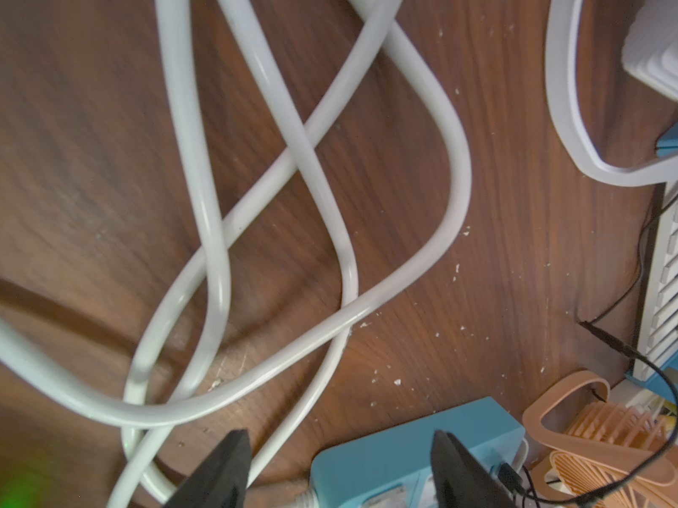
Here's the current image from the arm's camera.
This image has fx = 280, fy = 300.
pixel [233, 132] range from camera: 10 cm
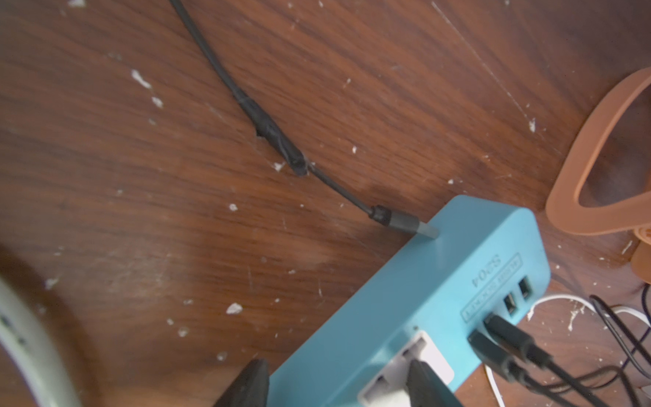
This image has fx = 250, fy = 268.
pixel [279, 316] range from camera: 10 cm
